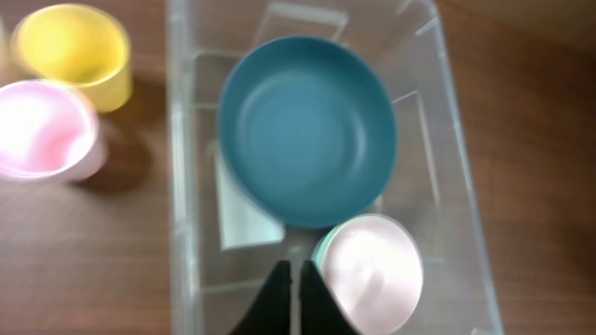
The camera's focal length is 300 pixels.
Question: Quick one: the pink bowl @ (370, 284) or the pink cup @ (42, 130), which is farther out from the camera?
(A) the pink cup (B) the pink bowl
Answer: B

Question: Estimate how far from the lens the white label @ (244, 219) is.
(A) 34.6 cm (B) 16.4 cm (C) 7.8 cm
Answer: A

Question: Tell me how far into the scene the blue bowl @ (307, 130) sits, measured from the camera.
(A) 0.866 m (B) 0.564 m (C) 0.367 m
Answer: C

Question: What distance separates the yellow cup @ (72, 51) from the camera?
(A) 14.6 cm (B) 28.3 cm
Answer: B

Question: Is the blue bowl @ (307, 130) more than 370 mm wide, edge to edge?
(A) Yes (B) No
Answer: B

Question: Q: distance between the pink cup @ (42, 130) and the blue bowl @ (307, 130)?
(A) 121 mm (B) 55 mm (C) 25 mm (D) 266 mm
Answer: D

